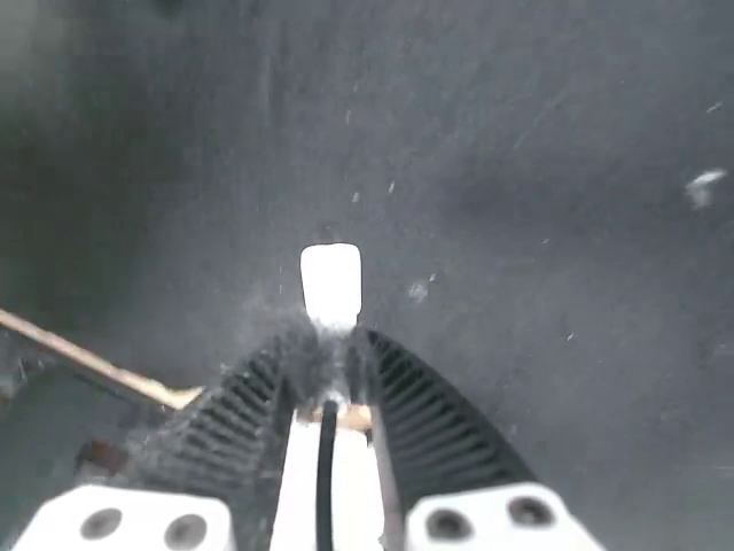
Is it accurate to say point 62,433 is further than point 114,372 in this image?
No

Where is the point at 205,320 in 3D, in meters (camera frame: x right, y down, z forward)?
(-0.068, 0.023, 0.228)

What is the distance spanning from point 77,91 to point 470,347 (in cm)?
18.1

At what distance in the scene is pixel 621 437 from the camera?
24.7 centimetres

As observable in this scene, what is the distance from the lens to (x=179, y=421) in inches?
3.75

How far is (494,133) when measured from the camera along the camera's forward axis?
18.2 centimetres

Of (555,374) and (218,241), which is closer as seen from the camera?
(218,241)

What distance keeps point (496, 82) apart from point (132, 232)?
14.9cm

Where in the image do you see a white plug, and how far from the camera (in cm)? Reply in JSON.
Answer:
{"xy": [330, 281], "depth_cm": 12.5}

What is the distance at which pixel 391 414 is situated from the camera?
9.9 centimetres

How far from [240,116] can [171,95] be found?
0.02 meters

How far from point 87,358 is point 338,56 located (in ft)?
0.57

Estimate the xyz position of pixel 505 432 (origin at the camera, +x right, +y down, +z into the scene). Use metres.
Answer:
(0.069, 0.078, 0.249)

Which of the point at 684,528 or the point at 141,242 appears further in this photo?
the point at 684,528

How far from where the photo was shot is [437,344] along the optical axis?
22.7 cm

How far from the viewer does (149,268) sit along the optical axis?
0.711 feet

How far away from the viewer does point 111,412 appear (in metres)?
0.24

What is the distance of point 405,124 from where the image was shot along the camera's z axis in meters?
0.18
